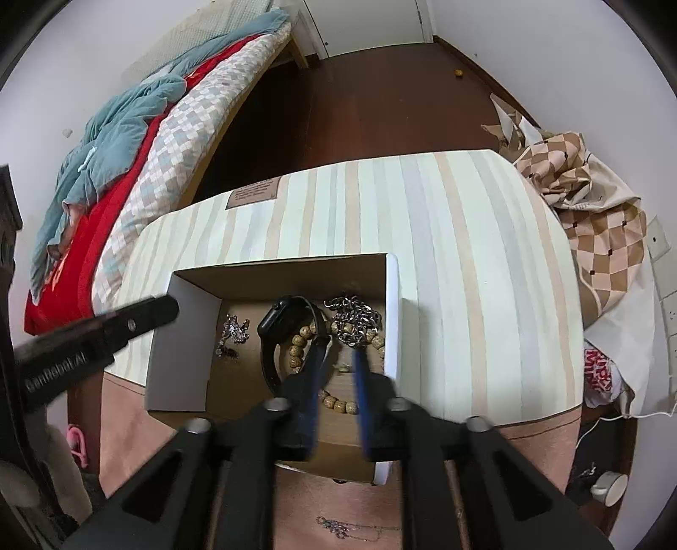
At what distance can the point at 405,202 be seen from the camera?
8.85 inches

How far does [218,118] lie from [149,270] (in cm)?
48.1

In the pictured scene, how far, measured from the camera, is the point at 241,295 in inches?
8.62

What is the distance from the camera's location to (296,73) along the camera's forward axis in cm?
144.9

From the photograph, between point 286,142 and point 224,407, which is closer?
point 224,407

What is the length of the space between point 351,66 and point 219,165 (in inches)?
43.44

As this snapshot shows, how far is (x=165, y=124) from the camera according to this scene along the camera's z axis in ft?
1.629

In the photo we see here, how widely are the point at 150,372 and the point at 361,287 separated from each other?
0.568 feet

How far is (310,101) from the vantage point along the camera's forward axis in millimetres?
1169

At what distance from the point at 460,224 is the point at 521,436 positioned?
0.178 m

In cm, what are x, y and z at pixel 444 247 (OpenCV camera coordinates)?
(8.7, -3.3, 19.9)

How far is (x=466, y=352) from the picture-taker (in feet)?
0.547

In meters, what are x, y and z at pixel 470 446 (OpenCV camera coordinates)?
(0.036, 0.043, 0.054)

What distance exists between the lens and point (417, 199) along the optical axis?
0.728 ft

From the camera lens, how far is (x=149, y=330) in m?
0.108

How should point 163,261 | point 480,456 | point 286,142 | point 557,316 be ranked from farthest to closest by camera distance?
point 286,142 → point 163,261 → point 557,316 → point 480,456

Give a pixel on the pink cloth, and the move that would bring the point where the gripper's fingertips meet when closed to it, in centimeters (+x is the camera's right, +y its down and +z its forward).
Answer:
[528, 440], offset (13.7, 7.4, -0.4)

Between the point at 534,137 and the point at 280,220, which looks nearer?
the point at 280,220
